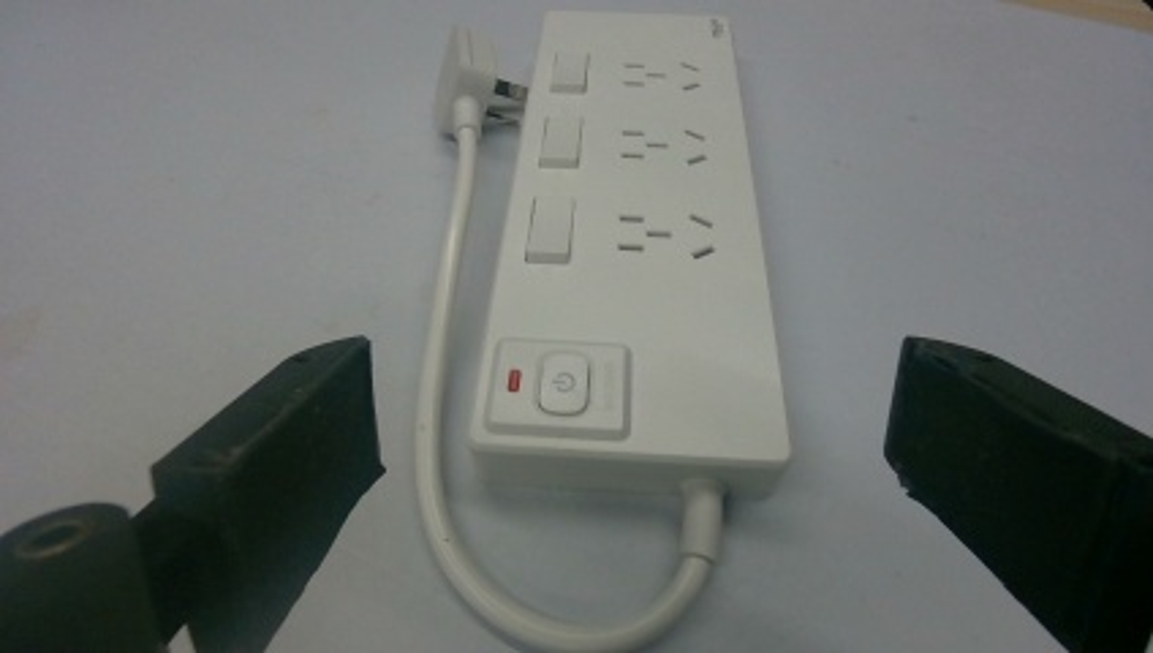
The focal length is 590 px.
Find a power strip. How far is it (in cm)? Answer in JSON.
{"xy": [629, 401], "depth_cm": 16.0}
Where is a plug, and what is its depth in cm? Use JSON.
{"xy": [466, 80], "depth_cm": 23.3}
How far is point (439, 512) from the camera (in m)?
0.16
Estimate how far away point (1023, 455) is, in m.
0.07
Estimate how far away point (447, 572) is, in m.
0.15
